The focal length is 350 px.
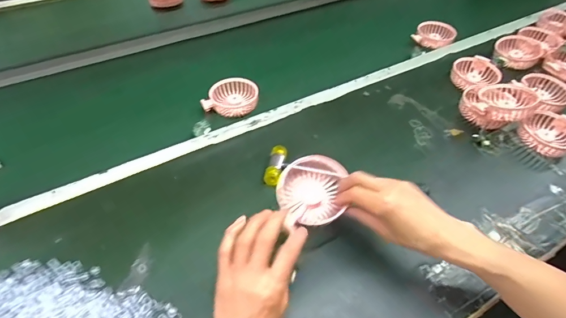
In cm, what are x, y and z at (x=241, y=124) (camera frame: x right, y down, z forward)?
(-7.3, -6.3, 61.6)

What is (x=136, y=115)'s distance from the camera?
79.7 cm

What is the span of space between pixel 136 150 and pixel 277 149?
41.6 centimetres

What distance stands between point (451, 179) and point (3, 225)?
0.659m

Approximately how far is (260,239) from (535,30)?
843mm

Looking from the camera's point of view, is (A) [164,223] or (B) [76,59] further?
(B) [76,59]

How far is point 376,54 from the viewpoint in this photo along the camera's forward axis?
895mm

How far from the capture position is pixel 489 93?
62.1cm

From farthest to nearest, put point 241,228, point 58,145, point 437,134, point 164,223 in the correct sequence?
point 58,145 → point 437,134 → point 164,223 → point 241,228

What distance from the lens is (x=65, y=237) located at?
46.5 centimetres

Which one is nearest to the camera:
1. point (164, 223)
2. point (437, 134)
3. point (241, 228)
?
point (241, 228)

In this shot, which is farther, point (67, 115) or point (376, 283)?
point (67, 115)

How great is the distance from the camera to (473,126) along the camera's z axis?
602 millimetres

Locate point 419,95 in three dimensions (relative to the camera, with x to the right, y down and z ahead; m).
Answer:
(0.258, -0.119, 0.638)

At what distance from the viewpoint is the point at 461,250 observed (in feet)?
1.179

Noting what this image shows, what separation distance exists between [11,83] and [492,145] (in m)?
0.927

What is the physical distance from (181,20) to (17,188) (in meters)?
0.607

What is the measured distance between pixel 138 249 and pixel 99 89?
0.470 m

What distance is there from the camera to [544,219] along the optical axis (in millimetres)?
487

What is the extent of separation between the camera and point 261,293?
0.332 metres

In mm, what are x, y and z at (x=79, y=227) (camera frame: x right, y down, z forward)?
(-266, 89, 473)

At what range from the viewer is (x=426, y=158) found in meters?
0.576

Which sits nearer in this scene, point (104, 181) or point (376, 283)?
point (376, 283)
